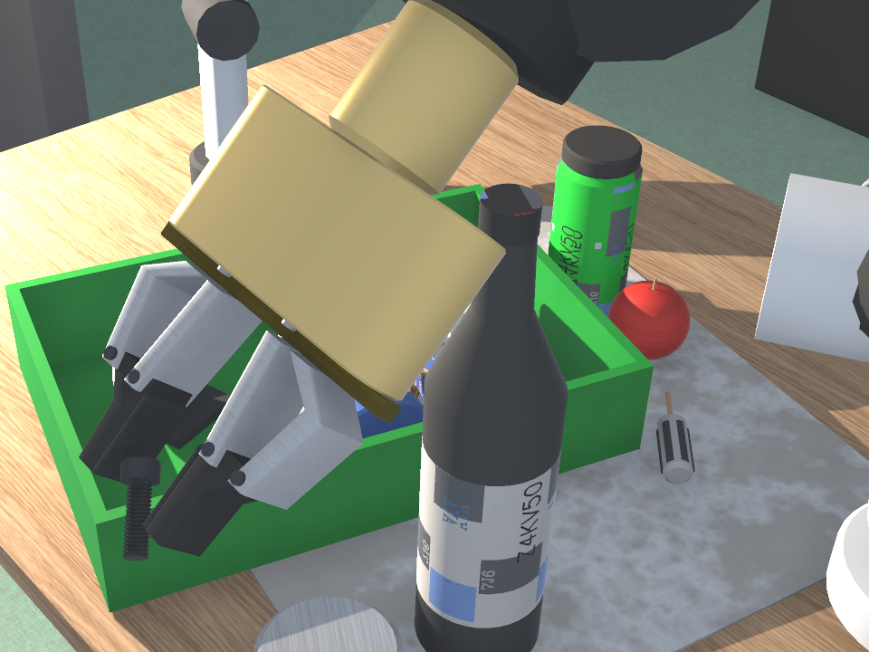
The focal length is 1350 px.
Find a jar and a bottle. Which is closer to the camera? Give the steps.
Jar: pixel (596, 209), depth ≈ 100.3 cm
Bottle: pixel (491, 453), depth ≈ 69.0 cm
Compare the depths: 69.0 < 100.3
Answer: bottle
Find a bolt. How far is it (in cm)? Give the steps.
Location: (138, 503)
Opposite edges: (134, 560), (141, 455)
Apparent span = sqrt((141 - 134)^2 + (560 - 455)^2) = 105 px
Real span ≈ 3.2 cm
Depth = focal length * real span / apparent span = 1350 * 3.2 / 105 = 41.1 cm
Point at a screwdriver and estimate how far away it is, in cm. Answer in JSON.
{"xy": [674, 446], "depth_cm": 92.9}
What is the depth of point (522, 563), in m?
0.746
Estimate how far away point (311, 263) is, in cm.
39.9
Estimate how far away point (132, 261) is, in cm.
99.2
